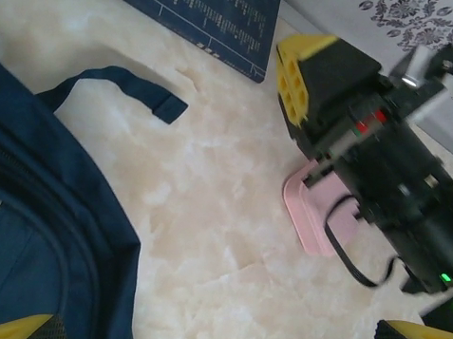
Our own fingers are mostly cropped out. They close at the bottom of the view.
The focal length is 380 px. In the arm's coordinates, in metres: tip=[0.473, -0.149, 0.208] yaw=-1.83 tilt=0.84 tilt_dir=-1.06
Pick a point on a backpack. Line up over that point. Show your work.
Backpack: at (6, 208)
Where the gripper would land: (71, 283)
Offset right in the image ≈ -0.031 m
Offset up in the image ≈ 0.036 m
Image right, in the arm's axes = (cos(yaw), sin(yaw)) = (cos(-1.83), sin(-1.83)) = (-0.256, -0.967)
Image up, in the arm's axes = (-sin(yaw), cos(yaw)) = (0.967, -0.256)
Move = offset right · image right + offset up · image up = -0.031 · (-0.256, -0.967) + 0.036 · (0.967, -0.256) = (0.043, 0.021) m
New position = tip + move = (0.473, -0.149) + (0.043, 0.021) = (0.516, -0.128) m
Distance to move = √(0.043² + 0.021²) = 0.048 m
Lined up to begin with (within 0.02 m)? 0.048 ≥ 0.02, so no
